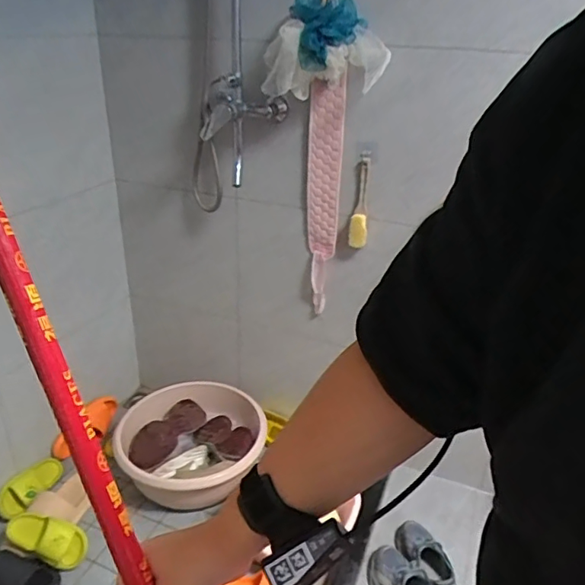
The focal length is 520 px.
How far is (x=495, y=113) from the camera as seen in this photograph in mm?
287

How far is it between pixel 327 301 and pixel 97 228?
585mm

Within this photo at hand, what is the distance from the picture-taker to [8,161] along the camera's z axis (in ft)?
3.39

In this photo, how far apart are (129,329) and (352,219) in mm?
812

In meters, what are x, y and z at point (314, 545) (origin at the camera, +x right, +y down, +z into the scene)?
(0.017, 0.192, 0.395)

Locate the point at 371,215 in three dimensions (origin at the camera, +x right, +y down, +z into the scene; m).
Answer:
(0.179, -0.174, 1.180)

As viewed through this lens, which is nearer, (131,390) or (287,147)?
(287,147)

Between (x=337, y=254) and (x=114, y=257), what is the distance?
59.8 cm

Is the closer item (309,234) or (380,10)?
(380,10)

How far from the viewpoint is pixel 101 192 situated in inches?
46.64

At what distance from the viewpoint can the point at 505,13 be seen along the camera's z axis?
91.9 centimetres

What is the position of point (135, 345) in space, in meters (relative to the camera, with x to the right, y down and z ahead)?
(-0.488, 0.164, 1.613)

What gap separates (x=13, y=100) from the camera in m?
0.81

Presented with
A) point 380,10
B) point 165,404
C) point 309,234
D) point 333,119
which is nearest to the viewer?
point 380,10

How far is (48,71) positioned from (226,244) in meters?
0.74

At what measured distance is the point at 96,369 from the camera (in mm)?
1580

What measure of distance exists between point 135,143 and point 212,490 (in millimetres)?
828

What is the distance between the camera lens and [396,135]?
3.488 ft

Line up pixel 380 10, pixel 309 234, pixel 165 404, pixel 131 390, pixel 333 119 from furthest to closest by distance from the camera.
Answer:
pixel 131 390
pixel 165 404
pixel 309 234
pixel 333 119
pixel 380 10

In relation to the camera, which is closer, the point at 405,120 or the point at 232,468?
the point at 405,120

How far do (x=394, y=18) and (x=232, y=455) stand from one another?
105.1cm

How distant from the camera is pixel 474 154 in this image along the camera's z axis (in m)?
0.30

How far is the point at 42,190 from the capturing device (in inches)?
47.05
